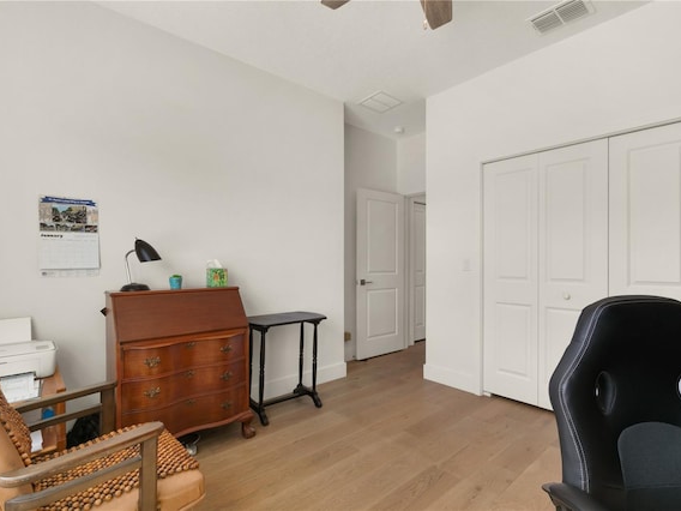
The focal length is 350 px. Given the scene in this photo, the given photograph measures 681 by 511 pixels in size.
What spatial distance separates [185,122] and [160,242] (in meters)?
0.95

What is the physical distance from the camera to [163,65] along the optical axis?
268 cm

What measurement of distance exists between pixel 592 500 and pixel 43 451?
2.00 metres

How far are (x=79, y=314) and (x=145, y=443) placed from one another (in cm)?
147

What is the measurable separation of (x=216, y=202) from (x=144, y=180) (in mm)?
525

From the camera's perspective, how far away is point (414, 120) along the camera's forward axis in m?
4.23

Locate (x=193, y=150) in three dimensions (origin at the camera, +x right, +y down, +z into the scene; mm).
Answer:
(-1144, -822, 2802)

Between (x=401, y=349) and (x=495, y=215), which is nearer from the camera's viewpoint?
(x=495, y=215)

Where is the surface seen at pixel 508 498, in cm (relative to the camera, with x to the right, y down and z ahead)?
(88, 126, 180)

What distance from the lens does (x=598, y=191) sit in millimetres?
2543

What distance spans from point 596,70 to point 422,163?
2265 mm

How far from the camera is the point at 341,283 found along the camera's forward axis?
149 inches

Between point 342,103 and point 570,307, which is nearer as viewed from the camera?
point 570,307

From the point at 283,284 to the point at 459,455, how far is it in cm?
197

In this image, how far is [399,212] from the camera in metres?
4.78

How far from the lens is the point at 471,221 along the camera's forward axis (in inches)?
129

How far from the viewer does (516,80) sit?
295 cm

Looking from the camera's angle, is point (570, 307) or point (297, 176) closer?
point (570, 307)

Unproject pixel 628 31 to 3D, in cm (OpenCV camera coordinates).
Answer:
(199, -154, 235)

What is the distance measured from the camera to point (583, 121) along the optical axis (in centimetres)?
258

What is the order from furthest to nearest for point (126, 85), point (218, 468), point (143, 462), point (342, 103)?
1. point (342, 103)
2. point (126, 85)
3. point (218, 468)
4. point (143, 462)

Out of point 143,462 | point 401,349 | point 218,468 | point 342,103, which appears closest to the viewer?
point 143,462

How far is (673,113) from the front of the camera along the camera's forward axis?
2.19 metres
